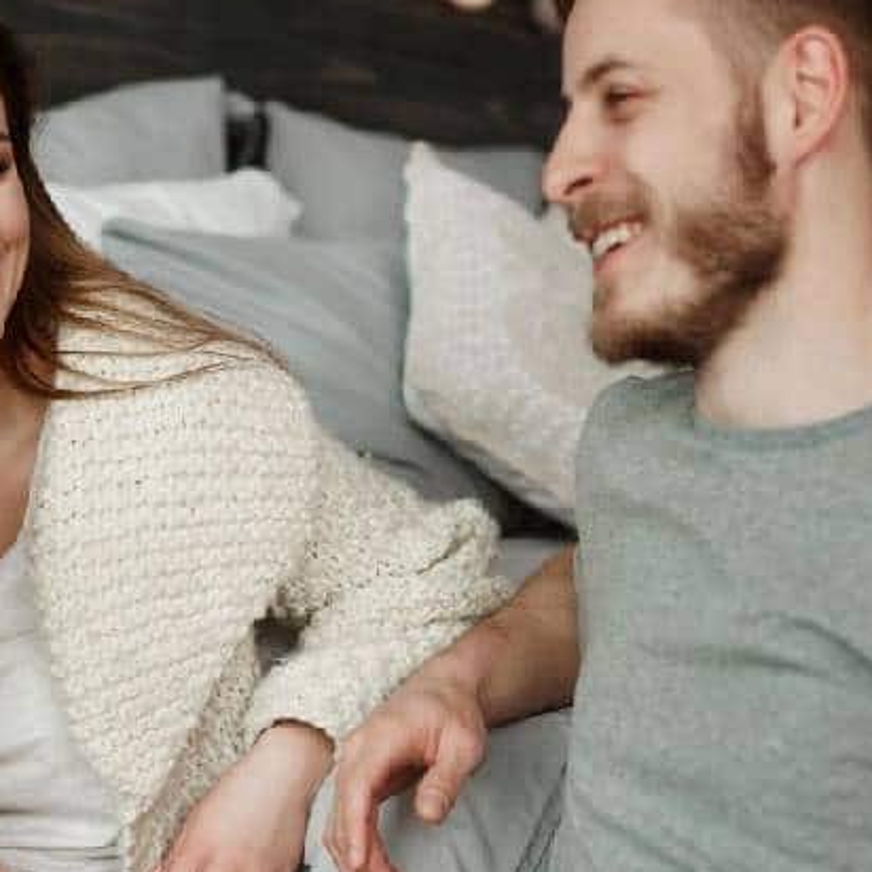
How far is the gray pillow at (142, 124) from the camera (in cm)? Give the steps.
Endpoints: (33, 140), (225, 125)
Physical span ≈ 25.7 cm
Span in pixels = sqrt((225 - 33)^2 + (140 - 125)^2) = 193 px
Focal length ≈ 1840 px
Distance = focal length * physical span / span in pixels = 1840 * 25.7 / 193 = 245.0 cm
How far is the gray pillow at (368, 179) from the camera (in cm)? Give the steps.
Endpoints: (265, 160), (540, 209)
Physical span ≈ 39.0 cm
Span in pixels = sqrt((540 - 265)^2 + (209 - 160)^2) = 279 px
Distance = focal length * physical span / span in pixels = 1840 * 39.0 / 279 = 257.2 cm
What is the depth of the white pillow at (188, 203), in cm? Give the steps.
Endpoints: (60, 214), (298, 201)
Physical span ≈ 29.7 cm
Span in pixels = sqrt((298 - 60)^2 + (214 - 201)^2) = 238 px
Distance = focal length * physical span / span in pixels = 1840 * 29.7 / 238 = 229.6 cm
